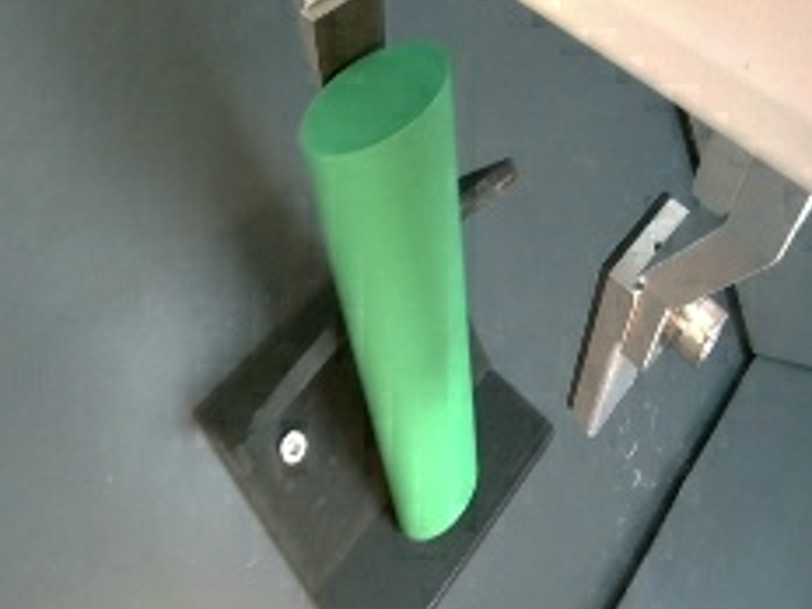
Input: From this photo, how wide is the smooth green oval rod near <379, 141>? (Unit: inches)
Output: Around 1.5 in, I'd say.
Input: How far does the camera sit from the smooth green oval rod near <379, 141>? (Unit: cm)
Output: Roughly 12.5 cm from the viewpoint.
